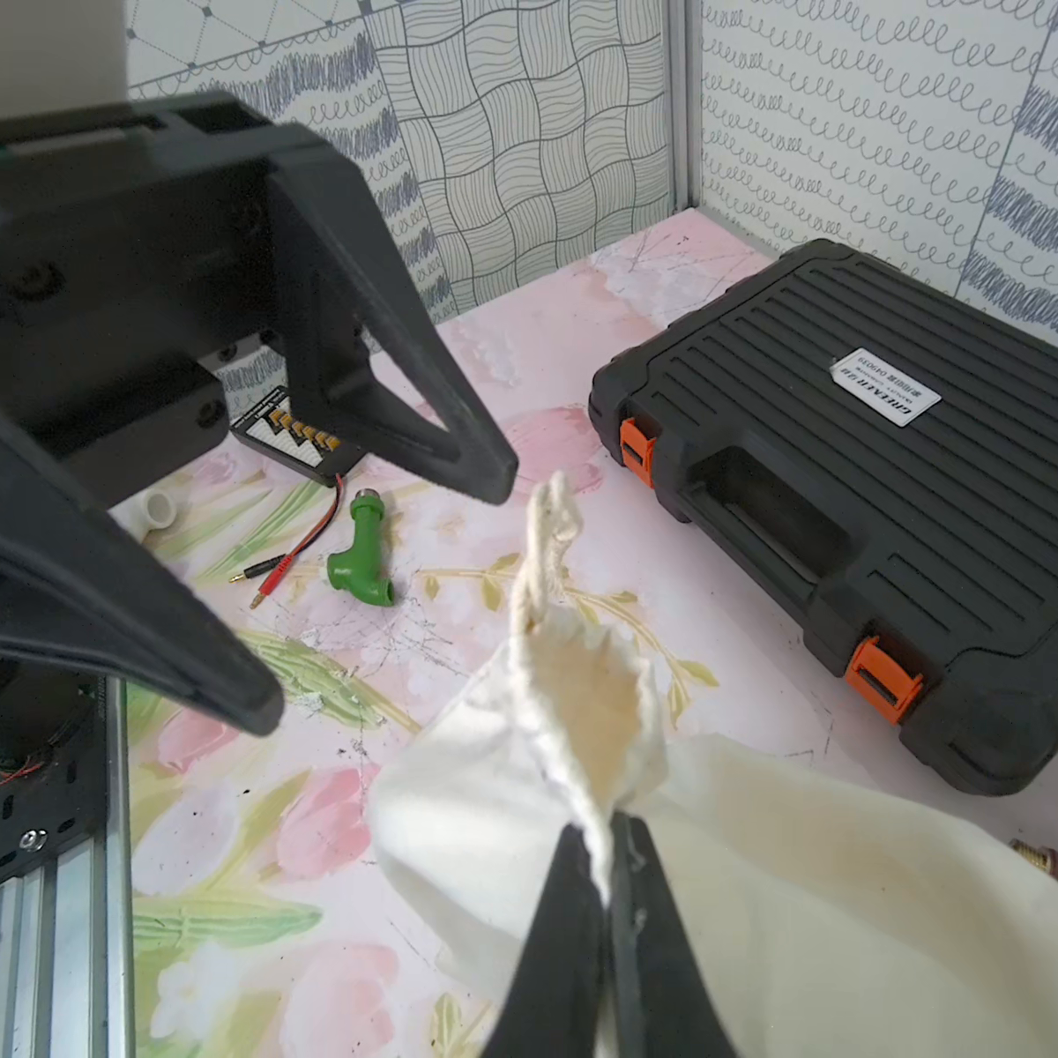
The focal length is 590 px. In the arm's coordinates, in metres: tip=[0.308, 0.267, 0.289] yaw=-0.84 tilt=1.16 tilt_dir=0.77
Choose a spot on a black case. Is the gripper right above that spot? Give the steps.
Black case: pixel (1008, 534)
Going straight down, the gripper lands at: (647, 988)
Gap right in the picture: about 0.220 m
Gap up in the picture: about 0.191 m
Picture right, in the arm's axes = (cos(yaw), sin(yaw)) = (cos(-0.84), sin(-0.84)) = (0.667, -0.745)
Picture up, in the arm's axes = (-sin(yaw), cos(yaw)) = (0.745, 0.667)
Move = gap right * picture right + gap up * picture up = 0.220 * (0.667, -0.745) + 0.191 * (0.745, 0.667) = (0.289, -0.037) m
New position = tip + move = (0.308, 0.267) + (0.289, -0.037) = (0.597, 0.230) m
Distance to move = sqrt(0.289^2 + (-0.037)^2) = 0.291 m
Lined up (within 0.02 m)? 0.291 >= 0.02, so no
